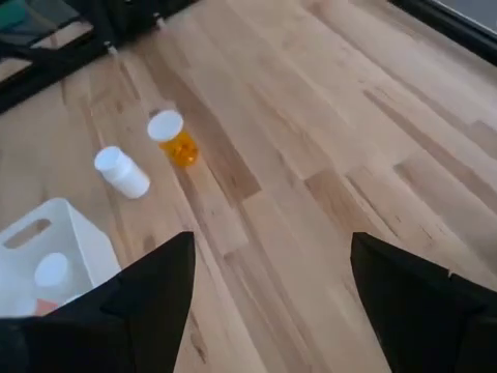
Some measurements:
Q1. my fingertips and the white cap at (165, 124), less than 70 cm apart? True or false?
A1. True.

